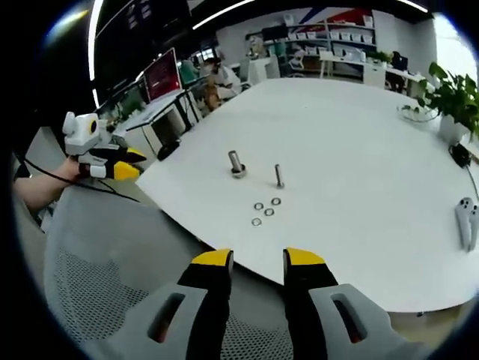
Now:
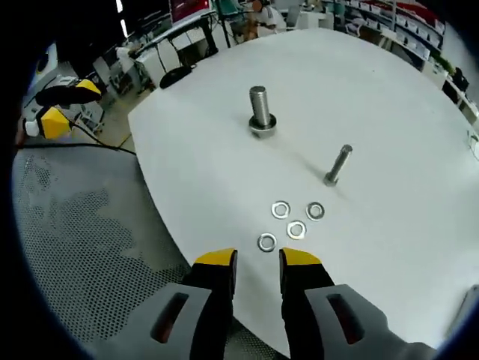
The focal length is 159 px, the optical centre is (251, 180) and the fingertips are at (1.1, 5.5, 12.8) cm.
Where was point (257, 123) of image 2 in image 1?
[236, 170]
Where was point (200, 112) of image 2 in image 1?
[198, 172]
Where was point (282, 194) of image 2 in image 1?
[255, 201]
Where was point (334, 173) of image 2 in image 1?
[280, 182]
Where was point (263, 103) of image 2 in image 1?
[236, 159]
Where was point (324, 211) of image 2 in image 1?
[280, 200]
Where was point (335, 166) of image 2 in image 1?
[278, 177]
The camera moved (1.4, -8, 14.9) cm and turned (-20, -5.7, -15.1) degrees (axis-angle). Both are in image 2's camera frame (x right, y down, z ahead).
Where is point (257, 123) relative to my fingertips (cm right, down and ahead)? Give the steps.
In image 1: (236, 170)
Lens distortion: too large to triangulate
Estimated depth ≈ 19.0 cm
Right of the camera ≈ 0.8 cm
Down from the camera ≈ -7.1 cm
Offset = (right, down, depth) − fingertips = (0.8, -7.1, 19.0) − (1.1, 5.5, 12.8) = (-0.3, -12.6, 6.2) cm
If I closed now, would that point be between the fingertips? no
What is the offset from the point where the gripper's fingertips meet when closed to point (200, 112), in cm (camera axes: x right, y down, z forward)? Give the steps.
In image 1: (198, 172)
Lens distortion: too large to triangulate
Estimated depth ≈ 25.7 cm
Right of the camera ≈ -9.2 cm
Down from the camera ≈ -12.1 cm
Offset = (right, down, depth) − fingertips = (-9.2, -12.1, 25.7) − (1.1, 5.5, 12.8) = (-10.3, -17.6, 12.9) cm
If I closed now, would that point be between the fingertips? no
